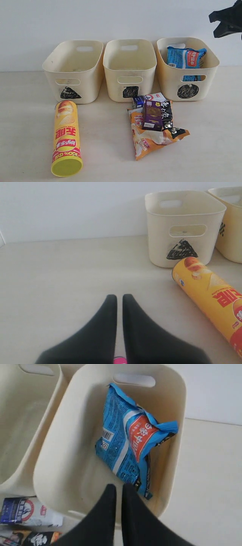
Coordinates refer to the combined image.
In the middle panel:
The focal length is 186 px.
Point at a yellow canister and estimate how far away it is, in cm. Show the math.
Location: (212, 295)
Endpoints: (205, 314), (234, 288)
Size in the image = sqrt((234 - 205)^2 + (314 - 288)^2) = 39 px
Physical size ≈ 6.2 cm
Distance from the camera = focal length * physical size / size in the image = 186 * 6.2 / 39 = 29.6 cm
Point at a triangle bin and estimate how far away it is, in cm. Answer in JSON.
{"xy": [185, 219], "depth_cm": 39.7}
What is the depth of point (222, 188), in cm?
57.8
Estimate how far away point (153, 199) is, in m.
0.59
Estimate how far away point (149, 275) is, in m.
0.47
